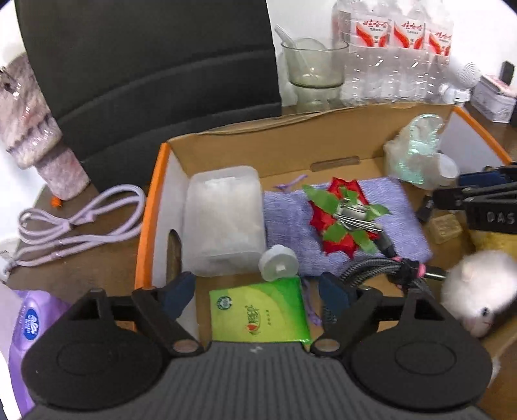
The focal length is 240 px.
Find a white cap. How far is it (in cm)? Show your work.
Position in the image: (278, 262)
Edges: (258, 265), (297, 258)
Size in the image = sqrt((297 - 258)^2 + (265 - 258)^2) = 40 px
Real size ≈ 2.7 cm
Distance = focal length * real size / size in the image = 240 * 2.7 / 40 = 16.2 cm
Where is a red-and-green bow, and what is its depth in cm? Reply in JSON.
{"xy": [346, 216], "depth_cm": 17.0}
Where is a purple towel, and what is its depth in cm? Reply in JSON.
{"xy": [404, 207], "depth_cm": 19.8}
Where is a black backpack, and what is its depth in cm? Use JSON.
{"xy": [145, 65], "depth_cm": 17.8}
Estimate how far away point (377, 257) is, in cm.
17.0
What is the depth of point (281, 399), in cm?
4.1
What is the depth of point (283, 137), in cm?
21.7
